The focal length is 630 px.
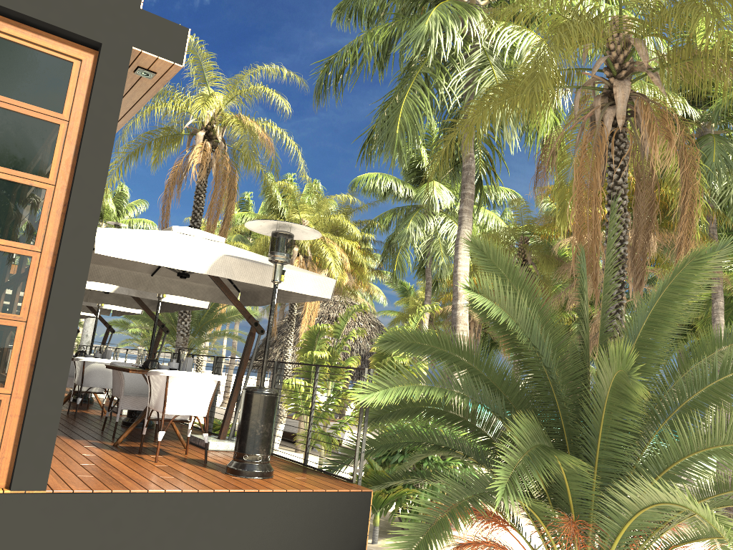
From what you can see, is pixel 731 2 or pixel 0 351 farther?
pixel 731 2

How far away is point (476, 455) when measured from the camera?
6337 mm

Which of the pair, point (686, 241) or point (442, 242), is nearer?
point (686, 241)

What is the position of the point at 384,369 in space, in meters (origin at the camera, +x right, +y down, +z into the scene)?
(0.39, 2.27, 13.59)

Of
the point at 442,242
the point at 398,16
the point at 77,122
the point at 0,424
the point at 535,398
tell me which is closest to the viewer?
the point at 0,424

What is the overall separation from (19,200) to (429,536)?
3692mm

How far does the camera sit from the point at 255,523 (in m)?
4.68

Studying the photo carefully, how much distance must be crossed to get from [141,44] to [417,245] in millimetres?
29616

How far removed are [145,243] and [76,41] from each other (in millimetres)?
1748

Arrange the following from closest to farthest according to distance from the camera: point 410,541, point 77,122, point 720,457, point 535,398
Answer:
point 77,122 < point 410,541 < point 720,457 < point 535,398

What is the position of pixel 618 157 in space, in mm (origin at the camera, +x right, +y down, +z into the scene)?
(3569, -1484, 8976)

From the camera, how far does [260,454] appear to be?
5262mm

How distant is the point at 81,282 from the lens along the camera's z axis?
163 inches

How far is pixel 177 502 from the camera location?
14.3 feet

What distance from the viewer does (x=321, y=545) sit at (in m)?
4.98

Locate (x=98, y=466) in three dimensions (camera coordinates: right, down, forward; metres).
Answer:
(-2.09, 1.58, 4.94)

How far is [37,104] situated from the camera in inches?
164

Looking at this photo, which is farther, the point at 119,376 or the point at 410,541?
the point at 119,376

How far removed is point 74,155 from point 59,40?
77 cm

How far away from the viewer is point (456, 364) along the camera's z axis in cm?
688

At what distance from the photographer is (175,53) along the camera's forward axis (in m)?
4.63

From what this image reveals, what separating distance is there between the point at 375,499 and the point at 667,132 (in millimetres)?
7384

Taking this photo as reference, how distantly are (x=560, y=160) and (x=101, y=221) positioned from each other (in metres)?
44.7
